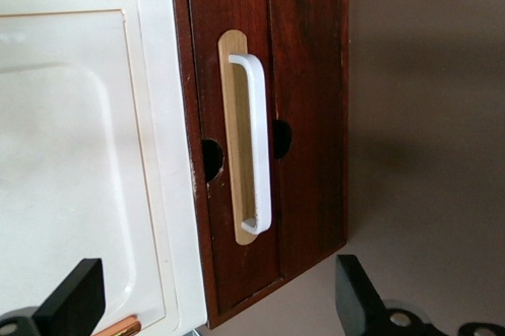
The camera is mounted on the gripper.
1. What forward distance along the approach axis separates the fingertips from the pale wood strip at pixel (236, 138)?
Something like 0.19 m.
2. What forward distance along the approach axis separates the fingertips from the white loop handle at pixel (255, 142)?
Something like 0.17 m.
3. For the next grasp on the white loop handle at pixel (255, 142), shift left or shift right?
Right, no doubt.
